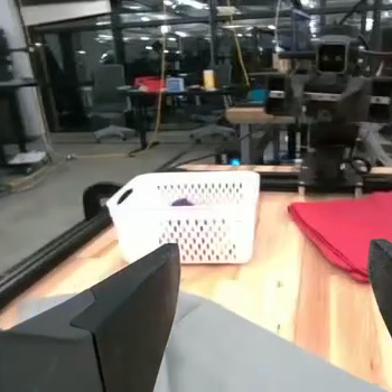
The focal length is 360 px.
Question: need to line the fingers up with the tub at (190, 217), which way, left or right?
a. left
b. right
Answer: a.

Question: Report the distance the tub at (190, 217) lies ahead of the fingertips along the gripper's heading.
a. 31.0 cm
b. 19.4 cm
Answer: a.

